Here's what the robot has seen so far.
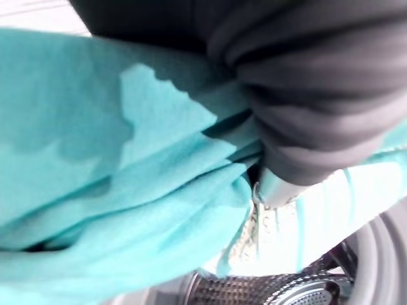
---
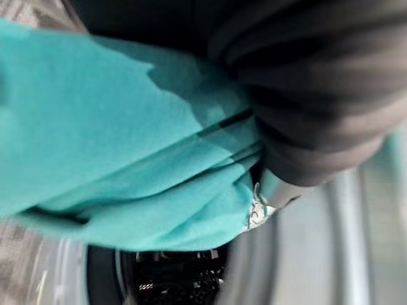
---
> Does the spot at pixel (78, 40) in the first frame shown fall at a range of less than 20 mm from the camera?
no
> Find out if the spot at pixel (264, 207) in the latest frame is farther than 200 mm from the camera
no
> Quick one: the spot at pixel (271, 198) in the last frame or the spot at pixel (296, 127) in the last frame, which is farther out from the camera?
Farther: the spot at pixel (271, 198) in the last frame
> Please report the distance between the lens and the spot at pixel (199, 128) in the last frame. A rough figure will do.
The camera is 68 mm from the spot at pixel (199, 128) in the last frame.
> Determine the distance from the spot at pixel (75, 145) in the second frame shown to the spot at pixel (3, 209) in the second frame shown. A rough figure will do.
Best guess: 30 mm.
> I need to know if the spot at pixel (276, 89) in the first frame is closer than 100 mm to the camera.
yes
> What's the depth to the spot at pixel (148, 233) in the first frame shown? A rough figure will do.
That's 80 mm.
